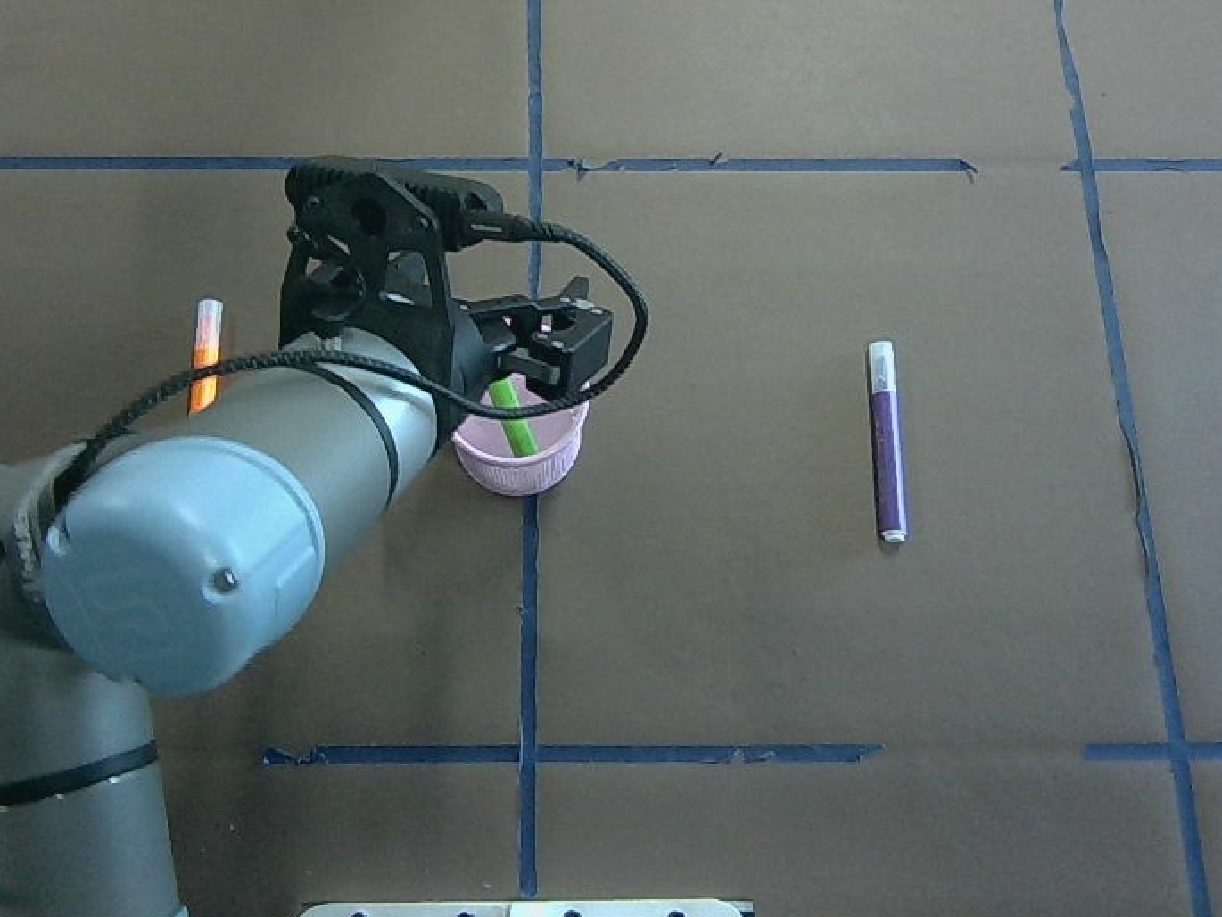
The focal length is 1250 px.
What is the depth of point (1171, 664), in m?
0.778
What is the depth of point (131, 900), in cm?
43.2
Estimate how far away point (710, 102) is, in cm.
91.9
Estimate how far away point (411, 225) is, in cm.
48.3
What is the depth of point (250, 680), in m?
0.768
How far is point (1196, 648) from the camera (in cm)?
78.3
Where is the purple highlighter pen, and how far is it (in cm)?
(882, 364), 84.2 cm
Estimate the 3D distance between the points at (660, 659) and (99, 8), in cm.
62.7
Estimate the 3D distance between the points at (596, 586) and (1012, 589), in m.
0.264
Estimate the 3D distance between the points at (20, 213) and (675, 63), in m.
0.483
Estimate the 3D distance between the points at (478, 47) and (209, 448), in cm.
58.7
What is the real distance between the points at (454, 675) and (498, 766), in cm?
6.0
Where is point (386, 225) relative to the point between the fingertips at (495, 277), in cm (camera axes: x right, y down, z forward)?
-3.3, -1.5, -18.1
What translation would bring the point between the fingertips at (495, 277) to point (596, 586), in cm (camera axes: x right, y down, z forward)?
5.8, 19.2, 12.1
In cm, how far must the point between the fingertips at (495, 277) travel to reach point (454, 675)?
26.4
